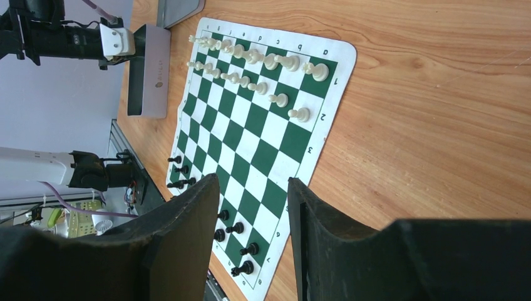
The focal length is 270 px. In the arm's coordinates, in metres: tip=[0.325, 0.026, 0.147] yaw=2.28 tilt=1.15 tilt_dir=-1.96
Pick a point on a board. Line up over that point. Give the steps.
Board: pixel (240, 141)
Where the gripper would land: (363, 175)
Offset right in the picture ≈ -0.178 m
Offset up in the picture ≈ 0.045 m
Picture right, in the arm's axes = (cos(yaw), sin(yaw)) = (cos(2.28), sin(2.28)) = (-0.651, 0.759)
Picture up, in the arm's axes = (-sin(yaw), cos(yaw)) = (-0.759, -0.651)
Move = offset right × picture right + offset up × picture up = -0.178 × (-0.651, 0.759) + 0.045 × (-0.759, -0.651) = (0.082, -0.164) m
New position = tip + move = (0.325, 0.026) + (0.082, -0.164) = (0.407, -0.138) m
Distance to move = √(0.082² + (-0.164)²) = 0.183 m
Lined up before moving (within 0.02 m)? 0.183 ≥ 0.02, so no
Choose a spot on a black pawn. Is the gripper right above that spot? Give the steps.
Black pawn: pixel (237, 228)
Where the gripper would land: (363, 175)
Offset right in the picture ≈ -0.185 m
Offset up in the picture ≈ -0.076 m
Picture right, in the arm's axes = (cos(yaw), sin(yaw)) = (cos(2.28), sin(2.28)) = (-0.651, 0.759)
Picture up, in the arm's axes = (-sin(yaw), cos(yaw)) = (-0.759, -0.651)
Move = offset right × picture right + offset up × picture up = -0.185 × (-0.651, 0.759) + (-0.076) × (-0.759, -0.651) = (0.178, -0.091) m
New position = tip + move = (0.325, 0.026) + (0.178, -0.091) = (0.503, -0.065) m
Distance to move = √(0.178² + (-0.091)²) = 0.200 m
Lined up (within 0.02 m)? 0.200 ≥ 0.02, so no
